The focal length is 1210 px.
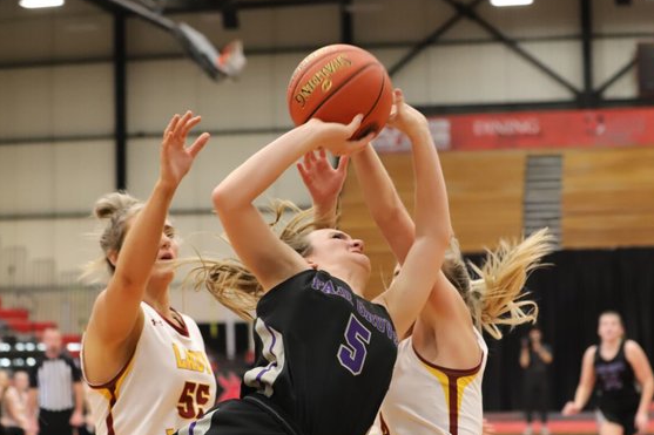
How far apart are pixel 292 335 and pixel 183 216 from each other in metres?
22.1

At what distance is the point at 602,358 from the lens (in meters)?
10.1

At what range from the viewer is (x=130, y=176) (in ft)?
81.8

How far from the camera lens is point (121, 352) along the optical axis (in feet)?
11.6

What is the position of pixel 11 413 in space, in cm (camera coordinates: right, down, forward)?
(-402, 249, 1531)

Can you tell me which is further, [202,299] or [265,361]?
[202,299]

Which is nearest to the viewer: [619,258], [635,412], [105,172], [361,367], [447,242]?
[361,367]

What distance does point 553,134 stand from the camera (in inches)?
909

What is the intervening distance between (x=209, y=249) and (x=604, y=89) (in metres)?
8.44

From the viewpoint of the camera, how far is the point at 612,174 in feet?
73.5

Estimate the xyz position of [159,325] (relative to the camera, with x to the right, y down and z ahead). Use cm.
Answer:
(-51, 33, 369)

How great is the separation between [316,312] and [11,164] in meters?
23.9

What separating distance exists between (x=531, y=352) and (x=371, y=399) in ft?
55.9

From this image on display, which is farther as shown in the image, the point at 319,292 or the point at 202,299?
the point at 202,299

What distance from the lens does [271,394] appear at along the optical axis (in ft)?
8.85

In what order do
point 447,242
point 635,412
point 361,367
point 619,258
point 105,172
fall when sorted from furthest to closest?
1. point 105,172
2. point 619,258
3. point 635,412
4. point 447,242
5. point 361,367

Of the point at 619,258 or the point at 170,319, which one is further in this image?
the point at 619,258

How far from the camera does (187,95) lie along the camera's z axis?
2502 cm

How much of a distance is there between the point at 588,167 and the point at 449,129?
278cm

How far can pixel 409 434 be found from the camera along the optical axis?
3.53 meters

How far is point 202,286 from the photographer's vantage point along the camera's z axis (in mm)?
3633

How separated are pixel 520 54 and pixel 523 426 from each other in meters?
7.59

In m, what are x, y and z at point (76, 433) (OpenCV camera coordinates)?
(-3.99, 3.45, 19.20)
